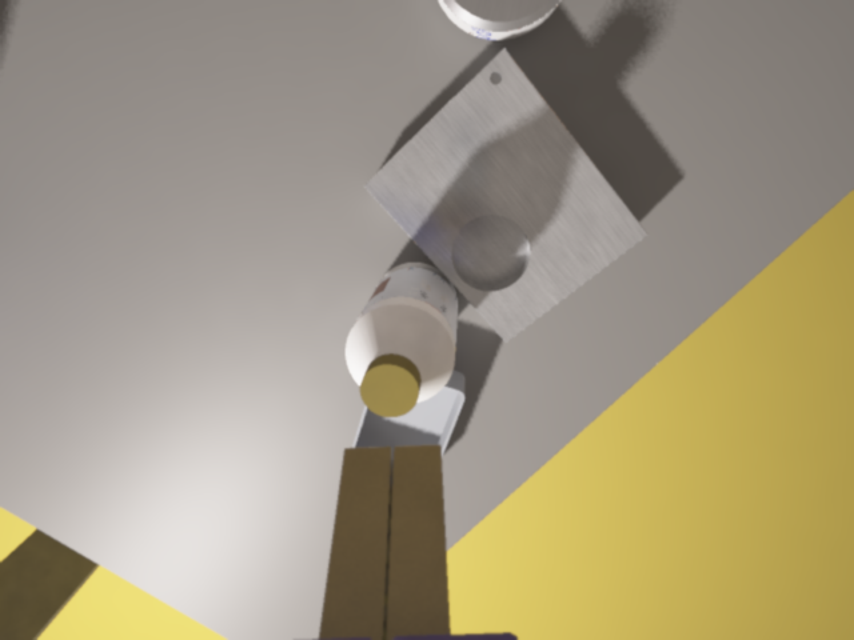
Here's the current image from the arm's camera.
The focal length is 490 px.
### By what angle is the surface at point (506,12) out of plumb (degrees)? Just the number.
90

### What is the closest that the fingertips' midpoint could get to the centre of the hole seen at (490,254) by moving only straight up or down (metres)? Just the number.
0.03

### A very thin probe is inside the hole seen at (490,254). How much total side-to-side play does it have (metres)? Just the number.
0.05

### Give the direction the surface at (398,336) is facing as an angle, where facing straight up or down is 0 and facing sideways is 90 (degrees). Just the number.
55

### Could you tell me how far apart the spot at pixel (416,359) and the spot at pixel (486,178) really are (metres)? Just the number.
0.13

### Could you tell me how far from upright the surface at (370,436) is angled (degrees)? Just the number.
90

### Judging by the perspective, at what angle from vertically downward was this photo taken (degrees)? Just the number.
21

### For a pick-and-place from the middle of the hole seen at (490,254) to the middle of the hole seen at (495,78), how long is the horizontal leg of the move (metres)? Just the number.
0.11

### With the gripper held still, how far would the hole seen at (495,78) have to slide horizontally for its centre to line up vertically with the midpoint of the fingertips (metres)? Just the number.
0.11

